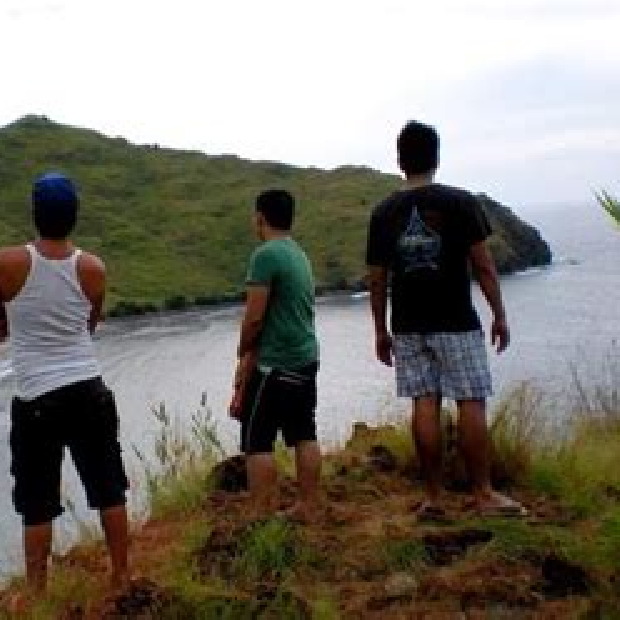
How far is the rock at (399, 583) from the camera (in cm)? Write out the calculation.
Endpoints: (383, 585), (419, 585)
Actual span ~ 16.4 cm
Span in the image = 419 - 383 = 36 px
Focal length ~ 1200 px
Depth = focal length * actual span / span in the image = 1200 * 16.4 / 36 = 546.7 cm
